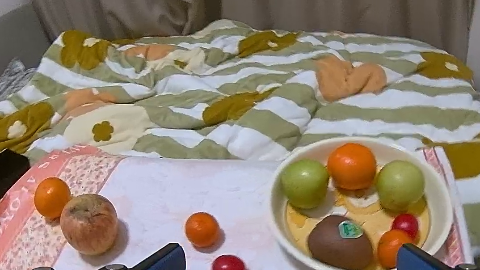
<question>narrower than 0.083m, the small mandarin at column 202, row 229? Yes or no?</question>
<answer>Yes</answer>
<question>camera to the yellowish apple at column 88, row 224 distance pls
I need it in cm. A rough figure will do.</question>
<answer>31cm</answer>
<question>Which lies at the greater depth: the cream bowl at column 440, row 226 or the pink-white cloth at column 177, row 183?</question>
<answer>The pink-white cloth</answer>
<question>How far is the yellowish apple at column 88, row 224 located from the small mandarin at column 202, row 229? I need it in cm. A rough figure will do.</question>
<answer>13cm</answer>
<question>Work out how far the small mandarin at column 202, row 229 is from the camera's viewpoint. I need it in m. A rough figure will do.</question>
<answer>0.33m</answer>
